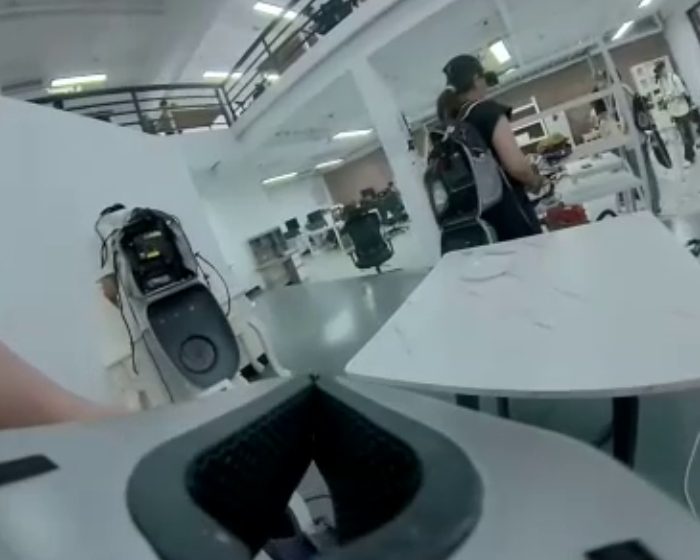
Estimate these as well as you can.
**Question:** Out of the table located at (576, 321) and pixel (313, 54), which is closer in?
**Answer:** The table located at (576, 321) sits closer.

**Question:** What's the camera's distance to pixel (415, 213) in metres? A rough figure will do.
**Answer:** Roughly 3.1 m from the viewpoint.

